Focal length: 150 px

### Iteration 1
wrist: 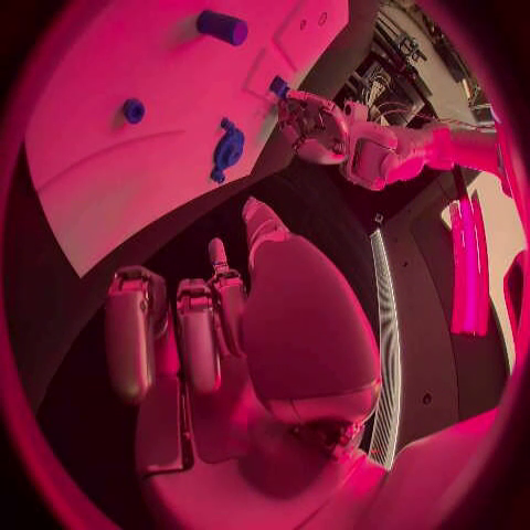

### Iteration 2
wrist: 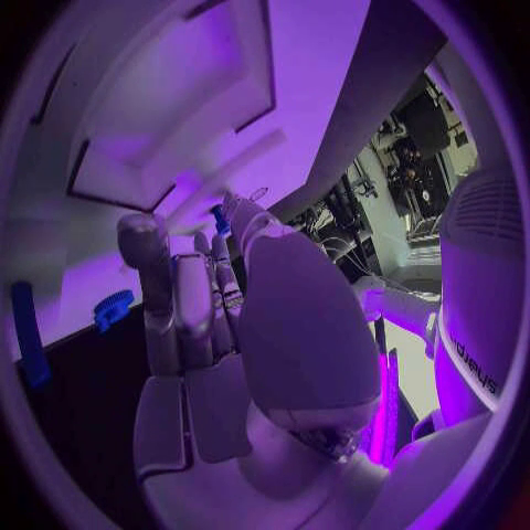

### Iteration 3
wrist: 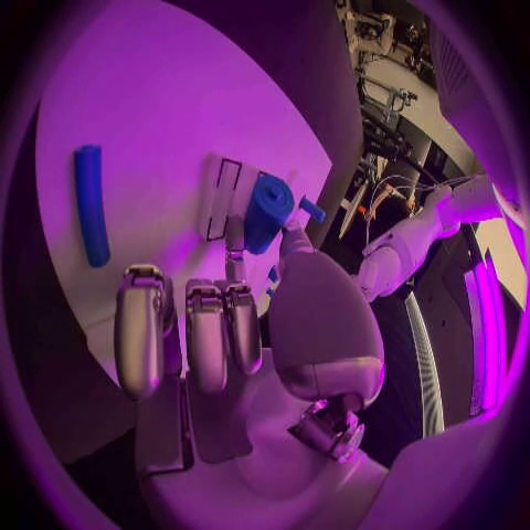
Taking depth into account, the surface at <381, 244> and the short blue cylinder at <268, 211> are 14.4 in apart.
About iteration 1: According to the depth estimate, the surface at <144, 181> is 4.8 in from the camera.
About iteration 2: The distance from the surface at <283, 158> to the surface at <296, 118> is 1.7 in.
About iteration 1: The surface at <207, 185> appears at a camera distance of 9.8 in.
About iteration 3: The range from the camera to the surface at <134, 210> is 2.8 in.
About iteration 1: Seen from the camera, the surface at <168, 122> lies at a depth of 4.0 in.
